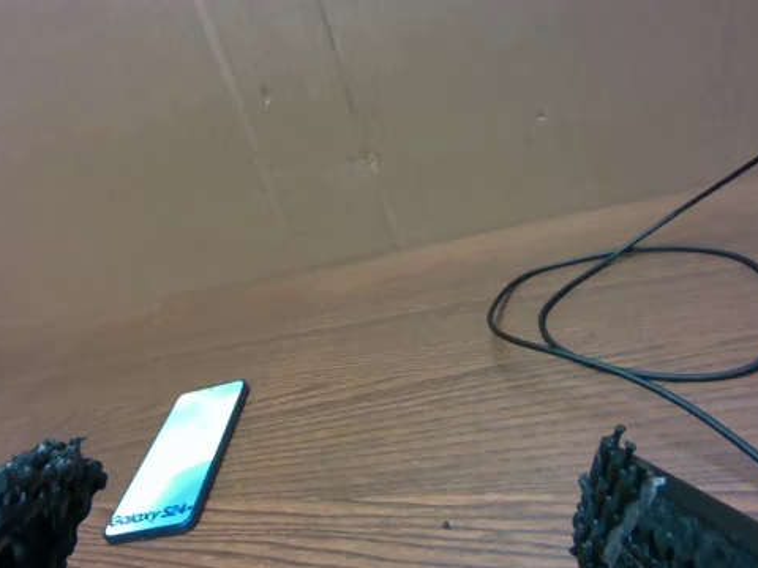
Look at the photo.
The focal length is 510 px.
which way vertically in the image should the gripper go to back away from the phone, down or up?
A. up
B. down
A
Would the fingertips stop short of the phone with the gripper advancing 360 millimetres?
A. No
B. Yes
A
The camera is staying still. Which way should the phone move so it's centred from side to side in the photo?
A. right
B. left
A
